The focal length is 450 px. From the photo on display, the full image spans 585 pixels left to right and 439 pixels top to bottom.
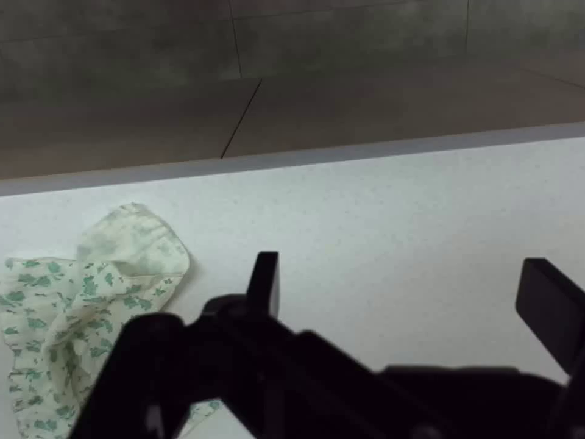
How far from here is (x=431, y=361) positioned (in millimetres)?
490

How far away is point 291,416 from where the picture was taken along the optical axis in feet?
0.330

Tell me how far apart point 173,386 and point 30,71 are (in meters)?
1.358

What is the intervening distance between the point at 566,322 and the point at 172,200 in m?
0.342

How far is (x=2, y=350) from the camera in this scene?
48.6 centimetres

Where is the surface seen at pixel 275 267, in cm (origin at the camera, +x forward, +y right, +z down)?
(14.5, -0.5, 1.6)

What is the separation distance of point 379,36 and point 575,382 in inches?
46.98

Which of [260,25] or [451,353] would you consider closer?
[451,353]

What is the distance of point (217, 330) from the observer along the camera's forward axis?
0.112m

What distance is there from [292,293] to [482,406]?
37.0 cm

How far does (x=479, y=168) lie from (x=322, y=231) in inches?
5.97

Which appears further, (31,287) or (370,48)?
(370,48)

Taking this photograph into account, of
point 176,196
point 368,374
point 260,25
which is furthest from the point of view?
point 260,25

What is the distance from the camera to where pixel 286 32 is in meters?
1.152

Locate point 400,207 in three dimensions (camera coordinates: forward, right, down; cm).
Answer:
(40.6, 9.9, -1.1)

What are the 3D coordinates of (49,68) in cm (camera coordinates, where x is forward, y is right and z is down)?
(121.0, -63.4, -39.4)

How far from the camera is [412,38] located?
114.9 cm

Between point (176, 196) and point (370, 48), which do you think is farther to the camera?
point (370, 48)

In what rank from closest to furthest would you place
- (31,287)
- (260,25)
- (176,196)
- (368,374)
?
(368,374)
(176,196)
(31,287)
(260,25)

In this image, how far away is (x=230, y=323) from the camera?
11.1cm

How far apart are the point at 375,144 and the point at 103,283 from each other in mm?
271

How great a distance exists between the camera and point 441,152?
0.382 metres

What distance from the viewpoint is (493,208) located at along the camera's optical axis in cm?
40.4
